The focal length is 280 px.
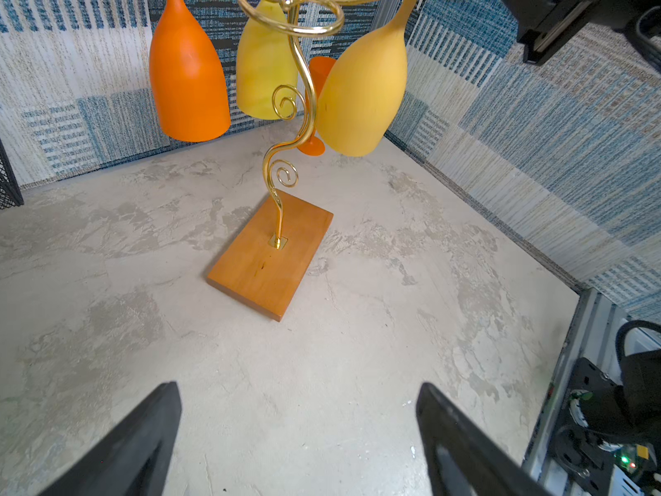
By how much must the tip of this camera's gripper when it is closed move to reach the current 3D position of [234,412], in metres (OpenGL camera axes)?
(-0.101, -0.132, -0.224)

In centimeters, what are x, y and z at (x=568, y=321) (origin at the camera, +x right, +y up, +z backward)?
(44.8, -13.0, -60.1)

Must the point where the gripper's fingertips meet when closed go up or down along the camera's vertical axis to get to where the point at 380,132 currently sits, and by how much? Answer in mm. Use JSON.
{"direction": "up", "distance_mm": 157}

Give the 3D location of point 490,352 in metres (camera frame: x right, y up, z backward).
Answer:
(0.254, -0.158, -0.494)

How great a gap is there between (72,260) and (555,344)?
31.22 inches

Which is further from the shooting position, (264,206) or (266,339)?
(264,206)

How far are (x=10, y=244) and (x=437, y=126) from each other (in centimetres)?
87.6

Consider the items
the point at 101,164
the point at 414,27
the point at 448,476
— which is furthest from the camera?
the point at 414,27

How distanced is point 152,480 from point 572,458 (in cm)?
55.2

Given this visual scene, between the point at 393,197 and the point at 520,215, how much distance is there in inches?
12.40

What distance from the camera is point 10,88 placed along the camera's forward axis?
0.309m

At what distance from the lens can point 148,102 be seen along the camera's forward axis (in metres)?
0.448

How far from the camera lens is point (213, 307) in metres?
0.374

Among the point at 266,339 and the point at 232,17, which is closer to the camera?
the point at 266,339

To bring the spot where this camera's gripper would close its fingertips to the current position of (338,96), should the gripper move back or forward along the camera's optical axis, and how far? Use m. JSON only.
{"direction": "forward", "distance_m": 0.169}

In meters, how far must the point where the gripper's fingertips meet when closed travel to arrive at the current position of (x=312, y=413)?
0.291

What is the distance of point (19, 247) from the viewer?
1.067 feet

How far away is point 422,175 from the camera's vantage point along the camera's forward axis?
73.8cm

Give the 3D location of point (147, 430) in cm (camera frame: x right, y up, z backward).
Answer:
(-4.8, -4.4, -6.8)

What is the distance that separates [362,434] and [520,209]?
2.005ft

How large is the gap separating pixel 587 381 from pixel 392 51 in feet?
1.881

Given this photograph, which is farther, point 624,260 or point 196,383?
point 624,260

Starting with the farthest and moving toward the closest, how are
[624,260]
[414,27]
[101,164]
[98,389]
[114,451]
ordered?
[414,27], [624,260], [101,164], [98,389], [114,451]

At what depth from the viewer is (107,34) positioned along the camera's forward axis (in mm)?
350

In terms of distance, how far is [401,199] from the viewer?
0.649 meters

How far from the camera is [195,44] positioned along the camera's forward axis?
248 millimetres

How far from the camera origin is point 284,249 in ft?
1.448
